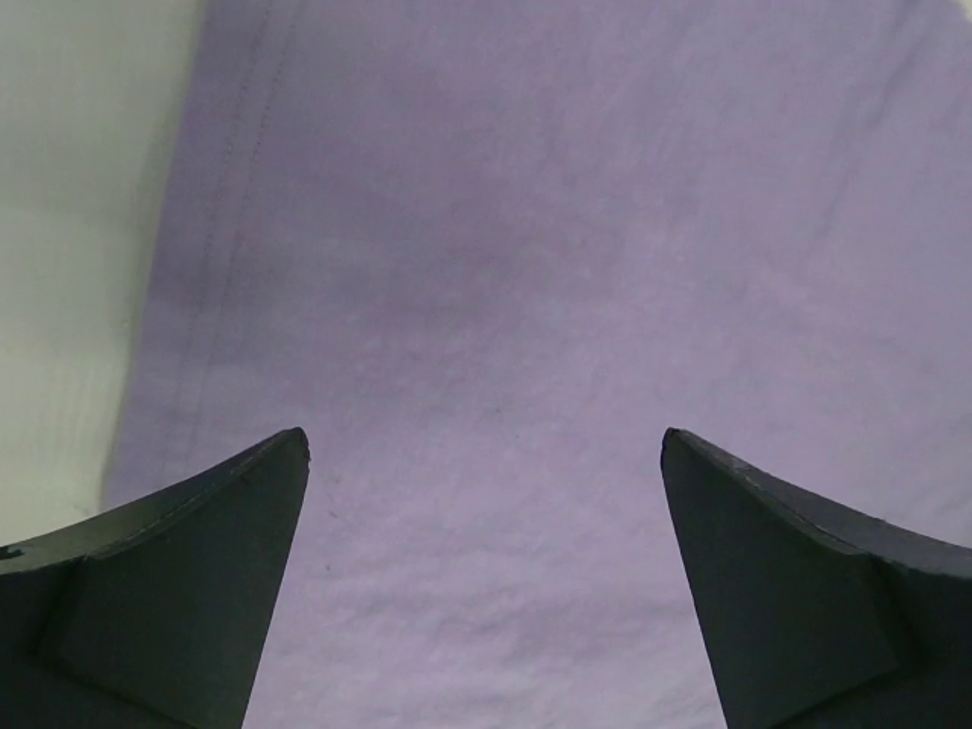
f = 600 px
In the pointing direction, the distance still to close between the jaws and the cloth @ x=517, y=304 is 0.059 m.
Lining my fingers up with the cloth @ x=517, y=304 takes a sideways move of 0.011 m right.
